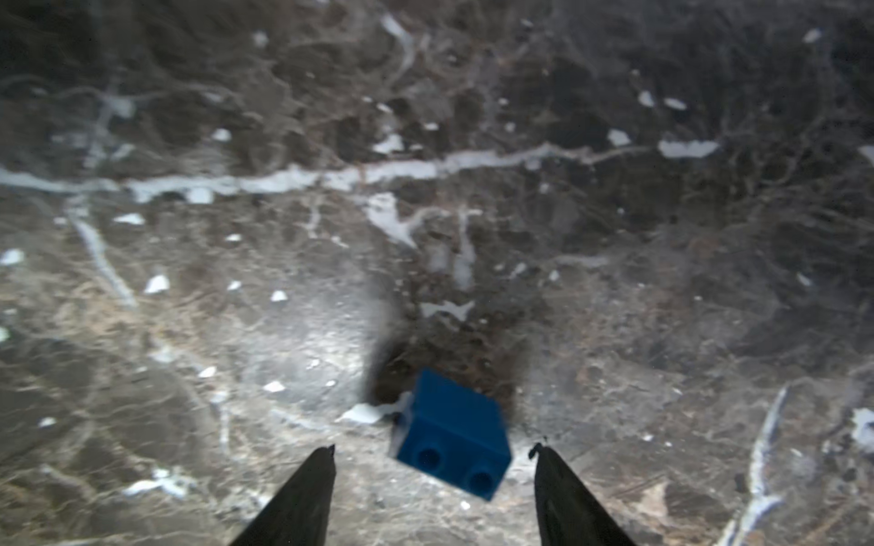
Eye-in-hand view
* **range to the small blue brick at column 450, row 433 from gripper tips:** 11 millimeters
